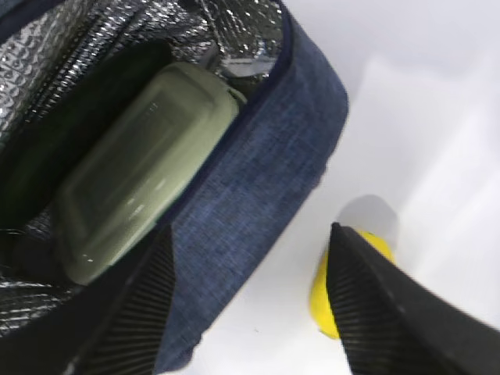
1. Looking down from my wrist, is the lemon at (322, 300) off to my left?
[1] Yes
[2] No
2
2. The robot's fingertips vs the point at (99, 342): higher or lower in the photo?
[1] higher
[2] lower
1
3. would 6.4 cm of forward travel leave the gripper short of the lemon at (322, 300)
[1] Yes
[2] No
1
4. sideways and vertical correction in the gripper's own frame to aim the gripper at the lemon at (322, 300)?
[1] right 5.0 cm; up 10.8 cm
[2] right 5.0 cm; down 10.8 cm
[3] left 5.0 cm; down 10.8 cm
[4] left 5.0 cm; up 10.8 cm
2
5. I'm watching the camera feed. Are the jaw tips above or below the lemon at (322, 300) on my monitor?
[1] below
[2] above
2
